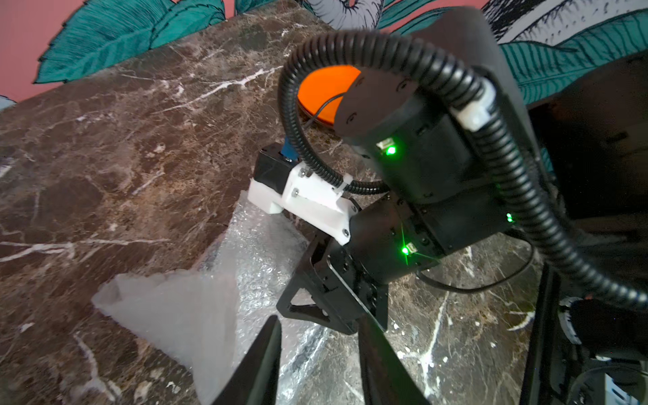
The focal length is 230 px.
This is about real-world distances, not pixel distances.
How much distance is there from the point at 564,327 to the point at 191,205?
510 millimetres

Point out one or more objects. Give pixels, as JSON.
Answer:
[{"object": "orange plate", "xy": [326, 83]}]

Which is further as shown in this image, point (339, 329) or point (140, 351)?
point (140, 351)

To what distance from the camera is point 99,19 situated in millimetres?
351

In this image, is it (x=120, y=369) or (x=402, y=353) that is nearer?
(x=120, y=369)

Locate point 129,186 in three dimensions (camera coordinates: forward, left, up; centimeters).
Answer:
(28.7, 23.8, 1.1)

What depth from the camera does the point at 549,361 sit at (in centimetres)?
28.2

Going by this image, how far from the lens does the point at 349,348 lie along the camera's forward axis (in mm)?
255

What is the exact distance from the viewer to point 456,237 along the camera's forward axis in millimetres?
129

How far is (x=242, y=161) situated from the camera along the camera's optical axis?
334mm

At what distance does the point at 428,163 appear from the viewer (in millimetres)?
99

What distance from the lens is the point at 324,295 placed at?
0.16m

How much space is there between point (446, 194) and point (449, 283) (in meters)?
0.26

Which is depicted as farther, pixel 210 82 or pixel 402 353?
pixel 210 82

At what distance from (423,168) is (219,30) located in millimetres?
519

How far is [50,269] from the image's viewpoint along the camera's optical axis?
0.770 ft

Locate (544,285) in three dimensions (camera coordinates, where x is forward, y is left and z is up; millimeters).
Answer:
(335, -333, -123)

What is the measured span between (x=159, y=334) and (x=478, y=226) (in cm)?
28.7
